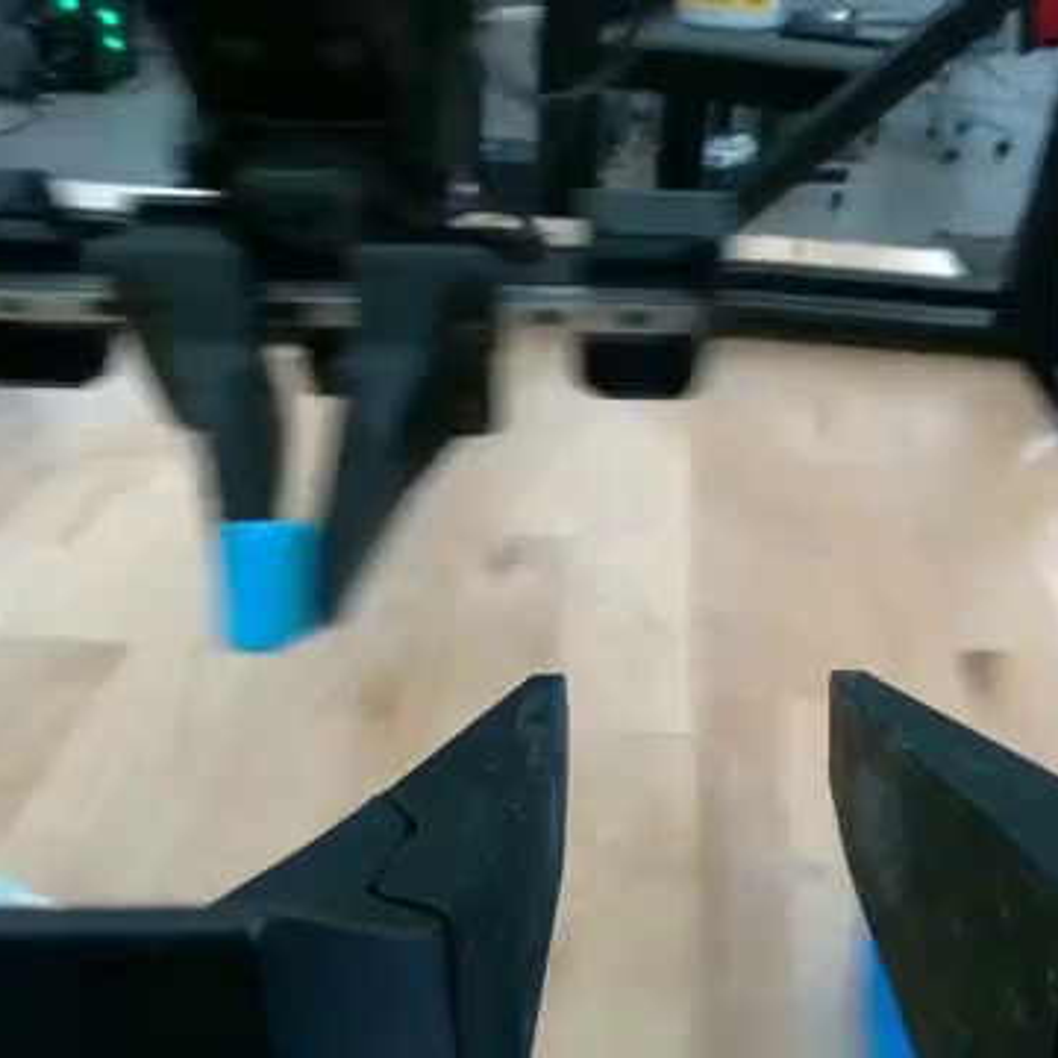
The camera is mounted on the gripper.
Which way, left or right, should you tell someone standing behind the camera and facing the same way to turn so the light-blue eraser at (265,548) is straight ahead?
left
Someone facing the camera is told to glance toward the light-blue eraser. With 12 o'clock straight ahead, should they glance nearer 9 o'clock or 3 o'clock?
3 o'clock
